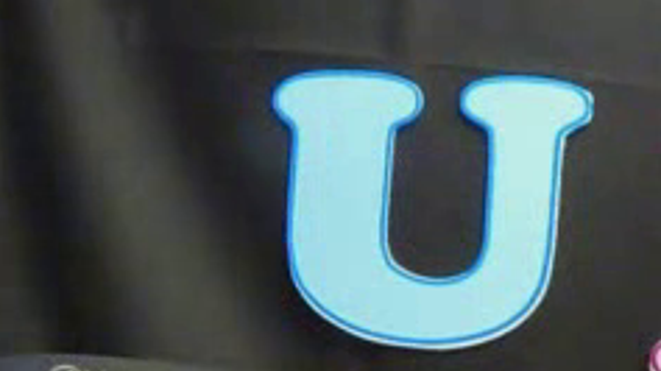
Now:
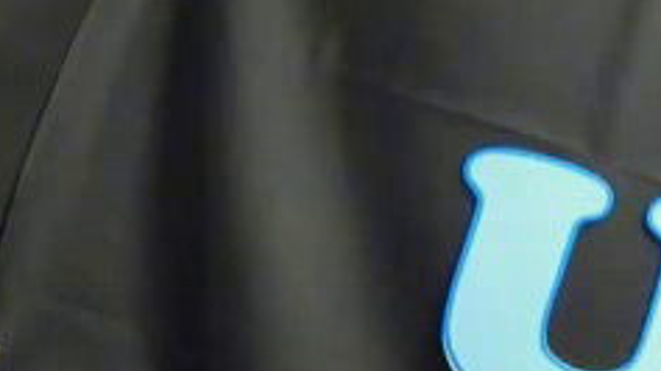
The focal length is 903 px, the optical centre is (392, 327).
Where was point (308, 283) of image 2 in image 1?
[160, 249]
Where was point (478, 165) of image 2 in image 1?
[286, 96]
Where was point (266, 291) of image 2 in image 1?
[125, 265]
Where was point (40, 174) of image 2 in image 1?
out of view
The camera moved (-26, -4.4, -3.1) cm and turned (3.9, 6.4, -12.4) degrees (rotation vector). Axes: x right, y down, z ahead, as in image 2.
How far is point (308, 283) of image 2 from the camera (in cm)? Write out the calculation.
In image 1: (160, 249)
Lens distortion: too large to triangulate
Estimated depth ≈ 101.0 cm
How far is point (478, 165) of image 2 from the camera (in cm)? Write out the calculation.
In image 1: (286, 96)
Lens distortion: too large to triangulate
Estimated depth ≈ 99.6 cm
